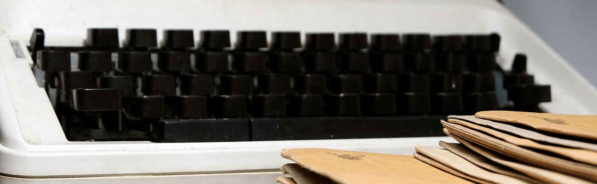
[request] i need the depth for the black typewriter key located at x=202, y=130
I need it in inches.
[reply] Maybe 16.2 inches.
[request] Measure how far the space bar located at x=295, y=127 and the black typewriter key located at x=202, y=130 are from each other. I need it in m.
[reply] About 0.048 metres.
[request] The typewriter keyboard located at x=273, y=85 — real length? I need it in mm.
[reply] Looks like 263 millimetres.
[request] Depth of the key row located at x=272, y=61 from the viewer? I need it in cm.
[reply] It's about 47.0 centimetres away.
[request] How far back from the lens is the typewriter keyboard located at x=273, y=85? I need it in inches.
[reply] About 17.7 inches.
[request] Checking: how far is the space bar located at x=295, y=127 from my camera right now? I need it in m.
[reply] The space bar located at x=295, y=127 sits about 0.431 metres away.
